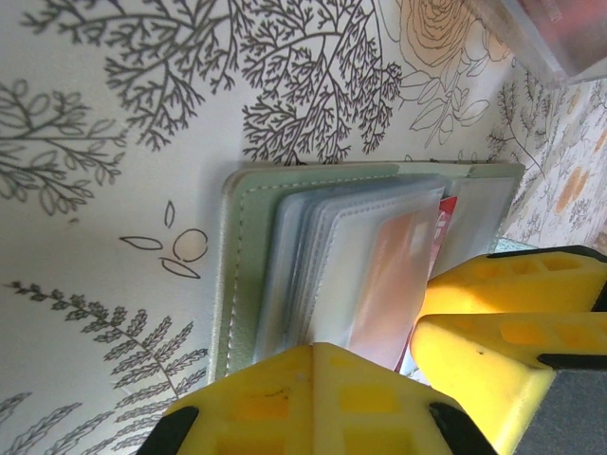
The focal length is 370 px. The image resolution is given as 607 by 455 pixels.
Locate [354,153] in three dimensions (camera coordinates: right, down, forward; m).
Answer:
(0.012, -0.019, 0.095)

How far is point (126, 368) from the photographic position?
0.241ft

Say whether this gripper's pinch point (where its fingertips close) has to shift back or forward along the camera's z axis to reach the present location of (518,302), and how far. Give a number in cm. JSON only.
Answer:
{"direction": "forward", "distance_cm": 3.4}

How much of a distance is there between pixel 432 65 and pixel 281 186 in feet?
0.197

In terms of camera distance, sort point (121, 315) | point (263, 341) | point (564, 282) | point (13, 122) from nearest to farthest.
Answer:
point (13, 122) < point (121, 315) < point (263, 341) < point (564, 282)

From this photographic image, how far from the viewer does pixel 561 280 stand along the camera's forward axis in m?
0.122

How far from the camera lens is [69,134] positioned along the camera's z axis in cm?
5.2

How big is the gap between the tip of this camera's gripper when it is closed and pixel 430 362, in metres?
0.042

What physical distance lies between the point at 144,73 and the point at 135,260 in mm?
32

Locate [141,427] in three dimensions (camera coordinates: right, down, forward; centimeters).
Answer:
(-3.7, 4.5, 8.3)

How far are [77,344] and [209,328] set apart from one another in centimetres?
2.7

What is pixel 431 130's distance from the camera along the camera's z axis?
0.380 feet

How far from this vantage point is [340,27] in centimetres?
7.6

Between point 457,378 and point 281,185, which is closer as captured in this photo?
point 281,185

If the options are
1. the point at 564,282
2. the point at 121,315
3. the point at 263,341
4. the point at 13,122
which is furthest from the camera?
the point at 564,282

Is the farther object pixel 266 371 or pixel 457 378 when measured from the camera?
pixel 457 378

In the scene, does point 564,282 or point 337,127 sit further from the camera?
point 564,282

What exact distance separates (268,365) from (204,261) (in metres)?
0.026

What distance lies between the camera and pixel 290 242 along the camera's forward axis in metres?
0.081

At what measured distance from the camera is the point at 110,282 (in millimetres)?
64

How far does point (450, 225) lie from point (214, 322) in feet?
0.320

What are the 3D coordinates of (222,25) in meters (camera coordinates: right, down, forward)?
(-0.014, -0.033, 0.060)

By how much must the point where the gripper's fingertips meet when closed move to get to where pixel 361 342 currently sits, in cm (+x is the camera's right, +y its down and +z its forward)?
(1.5, 0.0, 1.7)

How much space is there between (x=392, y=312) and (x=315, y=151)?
0.063 metres

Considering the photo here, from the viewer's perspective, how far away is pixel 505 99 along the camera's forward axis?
14.4 centimetres

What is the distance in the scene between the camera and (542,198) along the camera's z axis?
0.246 meters

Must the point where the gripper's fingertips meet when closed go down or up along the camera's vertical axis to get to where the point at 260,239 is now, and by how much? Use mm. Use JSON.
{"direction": "up", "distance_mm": 32}
